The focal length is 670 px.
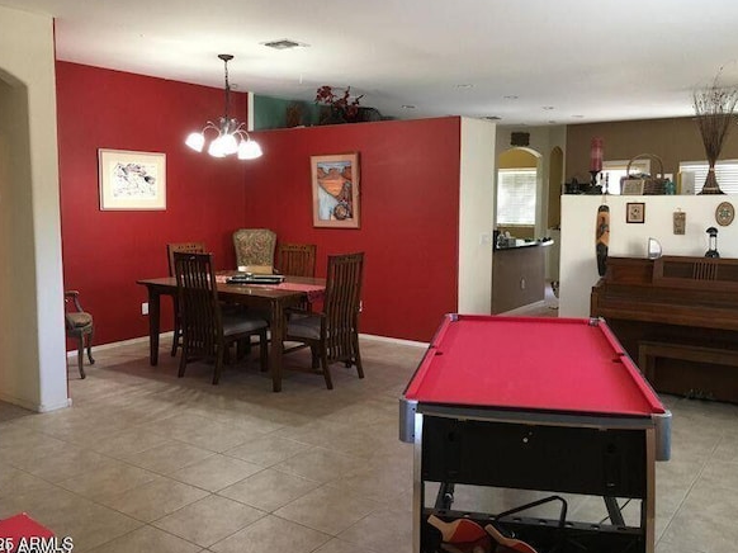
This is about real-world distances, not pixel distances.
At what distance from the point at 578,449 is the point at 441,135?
4.46 m

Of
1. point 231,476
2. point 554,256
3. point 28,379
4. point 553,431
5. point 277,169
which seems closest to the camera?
point 553,431

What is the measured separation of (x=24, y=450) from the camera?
379 cm

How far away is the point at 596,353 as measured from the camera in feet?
9.54

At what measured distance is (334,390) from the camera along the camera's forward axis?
497 cm

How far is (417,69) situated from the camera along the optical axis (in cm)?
593

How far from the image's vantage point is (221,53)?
537 cm

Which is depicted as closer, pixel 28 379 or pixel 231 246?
pixel 28 379

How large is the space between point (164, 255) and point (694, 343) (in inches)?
191

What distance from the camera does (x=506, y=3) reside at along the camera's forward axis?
386 cm

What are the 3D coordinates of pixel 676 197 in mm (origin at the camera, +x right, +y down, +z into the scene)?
(2339, -603, 5023)

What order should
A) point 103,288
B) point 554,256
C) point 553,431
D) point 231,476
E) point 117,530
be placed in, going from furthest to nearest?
point 554,256 > point 103,288 > point 231,476 > point 117,530 > point 553,431

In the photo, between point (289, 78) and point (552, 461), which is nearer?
point (552, 461)

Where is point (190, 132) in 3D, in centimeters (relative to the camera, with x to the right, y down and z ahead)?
(-183, -148, 683)

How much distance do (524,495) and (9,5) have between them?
13.2 ft

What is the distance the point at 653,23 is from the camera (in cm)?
429

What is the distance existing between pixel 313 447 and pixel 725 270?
9.91ft

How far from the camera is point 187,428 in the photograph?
417 centimetres

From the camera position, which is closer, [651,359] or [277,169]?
[651,359]

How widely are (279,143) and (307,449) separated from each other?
4.30 metres

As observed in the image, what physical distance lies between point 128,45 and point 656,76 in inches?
186

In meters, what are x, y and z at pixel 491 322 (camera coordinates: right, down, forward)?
(0.65, 0.24, 3.51)

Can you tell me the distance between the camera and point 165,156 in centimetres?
662
